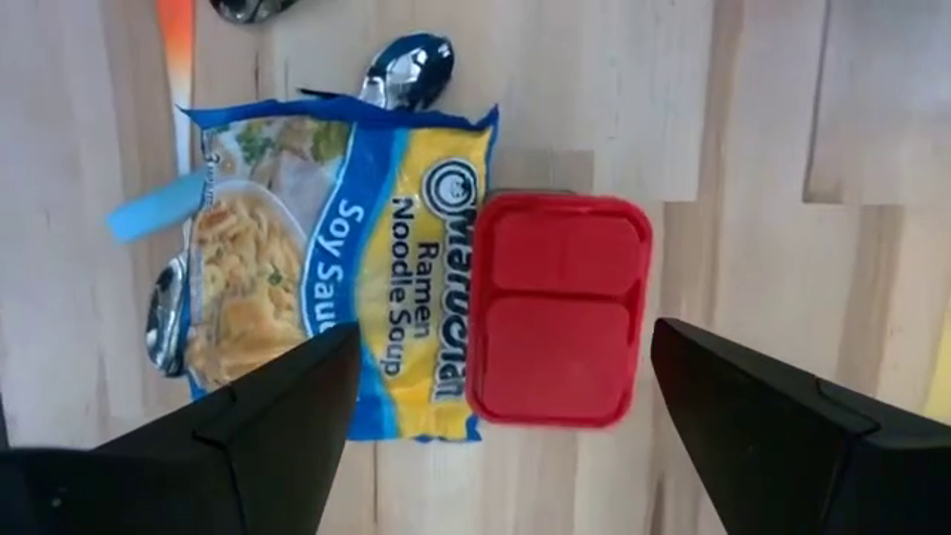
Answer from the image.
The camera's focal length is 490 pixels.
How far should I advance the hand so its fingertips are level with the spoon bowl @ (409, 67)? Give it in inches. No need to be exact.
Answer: 4
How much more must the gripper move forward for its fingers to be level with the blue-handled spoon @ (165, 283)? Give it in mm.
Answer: 88
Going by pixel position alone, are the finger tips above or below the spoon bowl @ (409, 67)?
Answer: below
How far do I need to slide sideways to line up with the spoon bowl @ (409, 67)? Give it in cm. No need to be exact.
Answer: 4 left
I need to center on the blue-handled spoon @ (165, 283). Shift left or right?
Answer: left
